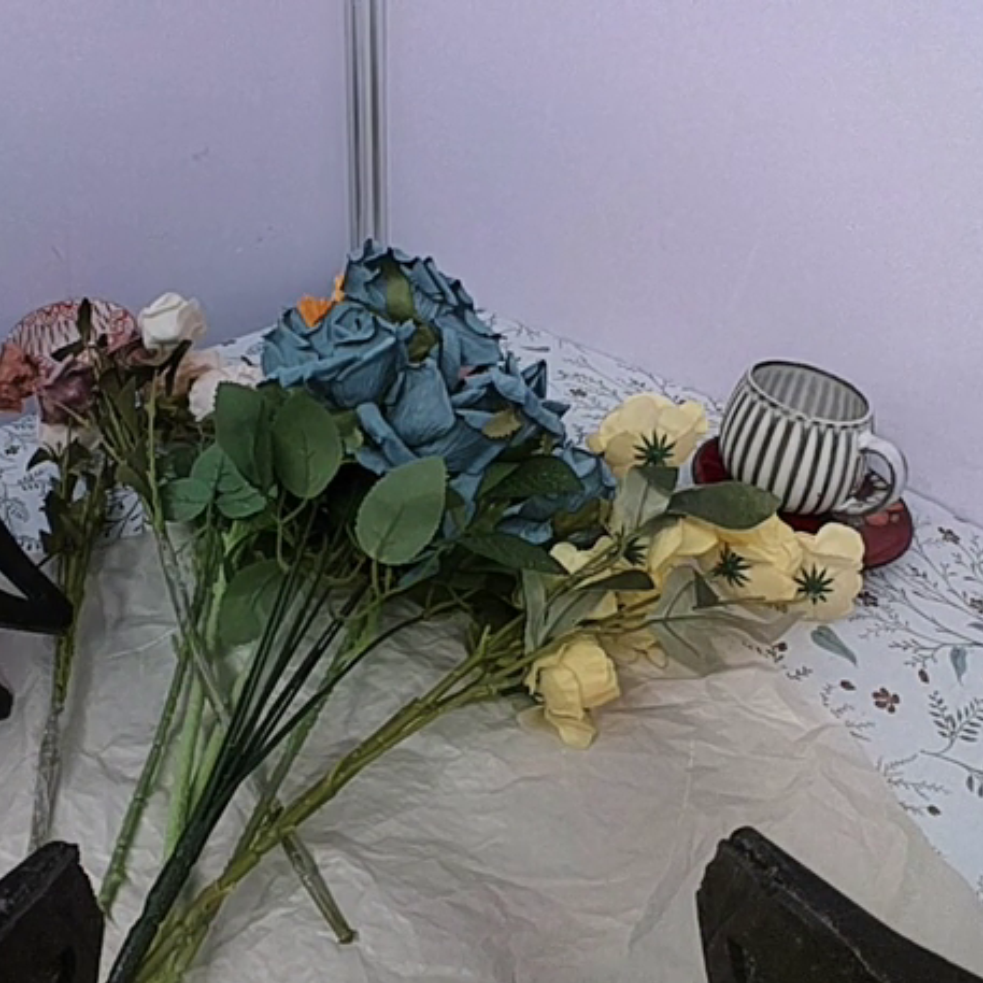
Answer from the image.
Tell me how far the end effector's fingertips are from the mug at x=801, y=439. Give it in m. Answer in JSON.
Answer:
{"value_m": 0.383}
